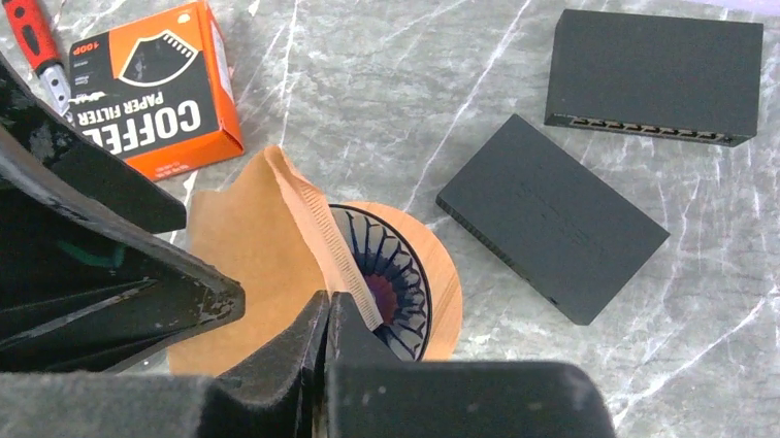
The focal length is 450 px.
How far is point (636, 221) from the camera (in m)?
0.357
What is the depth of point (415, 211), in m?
0.407
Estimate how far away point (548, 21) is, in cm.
42.0
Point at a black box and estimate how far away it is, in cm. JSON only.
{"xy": [562, 229], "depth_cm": 36.3}
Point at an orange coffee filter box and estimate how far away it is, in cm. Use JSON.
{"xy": [152, 93], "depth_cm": 39.7}
